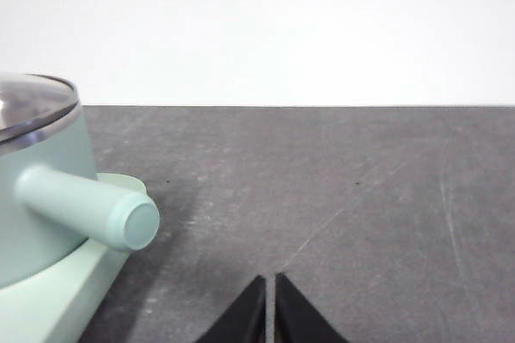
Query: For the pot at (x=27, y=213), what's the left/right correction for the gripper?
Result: left: 142 millimetres
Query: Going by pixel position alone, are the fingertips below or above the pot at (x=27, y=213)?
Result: below
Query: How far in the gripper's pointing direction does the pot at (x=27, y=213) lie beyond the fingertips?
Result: 107 millimetres
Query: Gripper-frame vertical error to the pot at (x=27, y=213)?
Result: down: 22 millimetres
